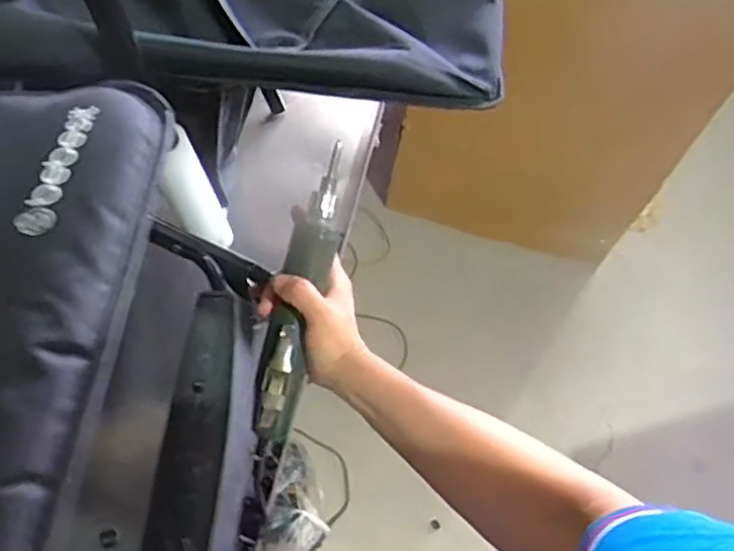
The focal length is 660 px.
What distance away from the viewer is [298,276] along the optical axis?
1.779 ft

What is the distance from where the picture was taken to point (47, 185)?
0.320m

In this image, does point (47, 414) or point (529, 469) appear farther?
point (529, 469)

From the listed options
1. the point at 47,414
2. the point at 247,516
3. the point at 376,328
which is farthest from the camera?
the point at 376,328

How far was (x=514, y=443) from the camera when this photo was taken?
49.4cm

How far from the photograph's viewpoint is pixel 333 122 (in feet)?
3.459

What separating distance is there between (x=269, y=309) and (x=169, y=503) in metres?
0.183

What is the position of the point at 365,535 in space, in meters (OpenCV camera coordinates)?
(-0.004, 0.587, 1.488)

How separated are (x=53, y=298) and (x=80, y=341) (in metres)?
0.025

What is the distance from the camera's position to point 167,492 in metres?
0.435

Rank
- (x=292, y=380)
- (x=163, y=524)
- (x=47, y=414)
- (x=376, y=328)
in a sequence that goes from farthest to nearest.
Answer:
(x=376, y=328), (x=292, y=380), (x=163, y=524), (x=47, y=414)

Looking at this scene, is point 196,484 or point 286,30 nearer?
point 196,484

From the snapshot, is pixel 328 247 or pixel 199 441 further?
pixel 328 247

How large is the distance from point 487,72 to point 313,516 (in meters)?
0.994

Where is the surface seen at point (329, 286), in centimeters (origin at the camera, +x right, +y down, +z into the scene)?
(-3.2, 0.9, 55.1)

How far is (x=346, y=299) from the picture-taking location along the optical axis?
55.8 cm

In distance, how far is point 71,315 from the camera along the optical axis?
0.904 feet

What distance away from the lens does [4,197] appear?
0.318 m

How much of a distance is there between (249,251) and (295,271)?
2.071ft

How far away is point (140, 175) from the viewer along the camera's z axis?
0.325 m

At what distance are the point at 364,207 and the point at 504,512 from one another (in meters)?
1.439

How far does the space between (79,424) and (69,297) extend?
0.058 metres

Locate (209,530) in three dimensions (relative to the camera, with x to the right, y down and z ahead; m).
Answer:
(-0.102, 0.165, 0.417)
